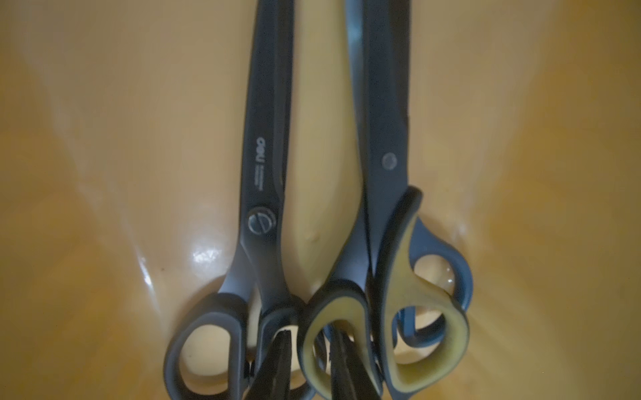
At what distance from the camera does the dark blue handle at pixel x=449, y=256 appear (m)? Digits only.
0.096
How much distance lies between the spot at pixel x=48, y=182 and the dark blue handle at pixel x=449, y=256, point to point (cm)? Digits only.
14.2
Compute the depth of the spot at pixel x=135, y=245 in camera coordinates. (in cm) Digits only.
8.3
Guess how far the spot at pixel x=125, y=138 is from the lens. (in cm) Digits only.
7.0
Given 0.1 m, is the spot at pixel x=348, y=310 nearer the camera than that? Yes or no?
Yes.
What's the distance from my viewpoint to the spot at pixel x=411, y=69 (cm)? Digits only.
7.4
